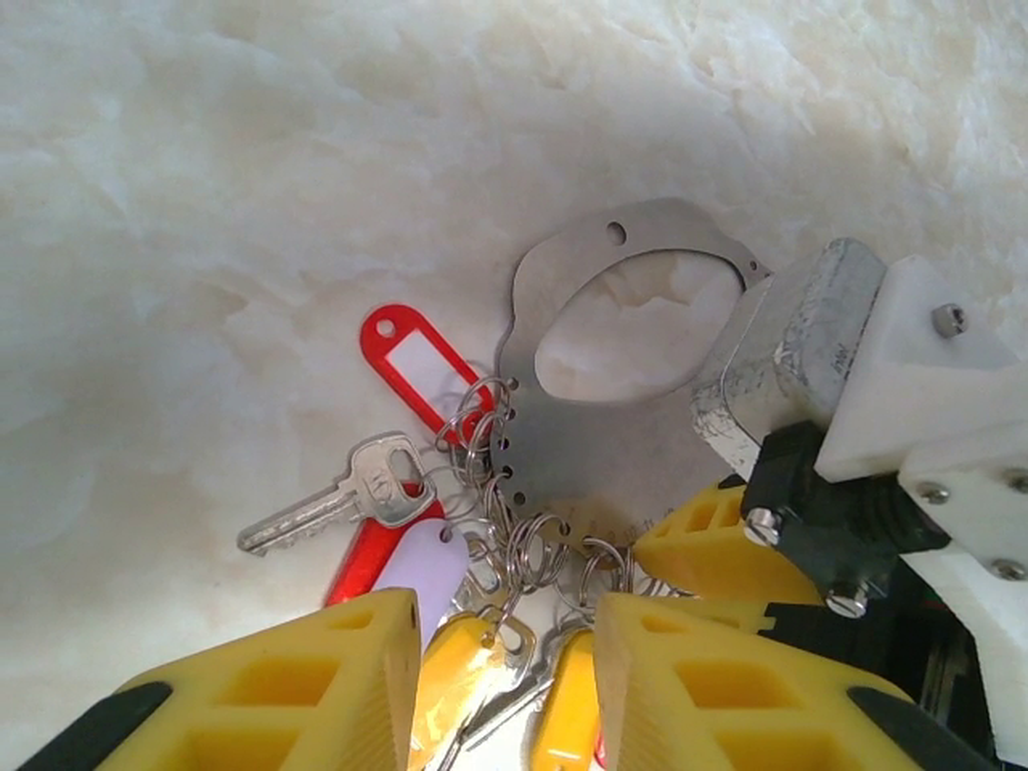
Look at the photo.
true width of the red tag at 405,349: 22 millimeters
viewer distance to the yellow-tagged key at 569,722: 190 millimeters
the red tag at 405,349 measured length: 37 millimeters
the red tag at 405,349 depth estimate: 189 millimeters
